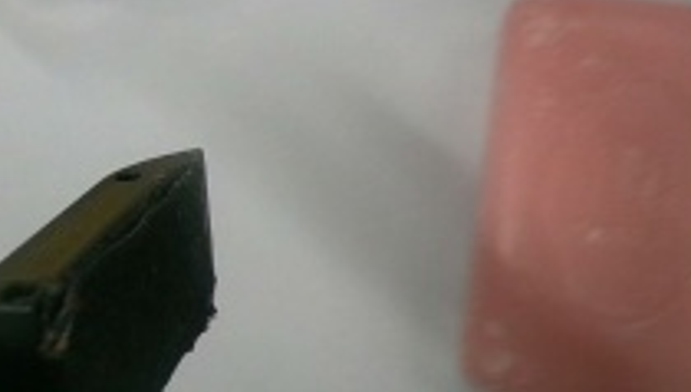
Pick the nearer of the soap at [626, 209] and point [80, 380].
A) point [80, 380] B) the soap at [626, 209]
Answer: A
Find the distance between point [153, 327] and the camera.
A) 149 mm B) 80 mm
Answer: B
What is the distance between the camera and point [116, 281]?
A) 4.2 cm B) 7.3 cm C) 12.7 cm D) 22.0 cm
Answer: B
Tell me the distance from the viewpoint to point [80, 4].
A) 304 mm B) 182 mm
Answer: B
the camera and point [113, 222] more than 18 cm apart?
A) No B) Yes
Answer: A
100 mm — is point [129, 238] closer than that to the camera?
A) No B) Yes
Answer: B
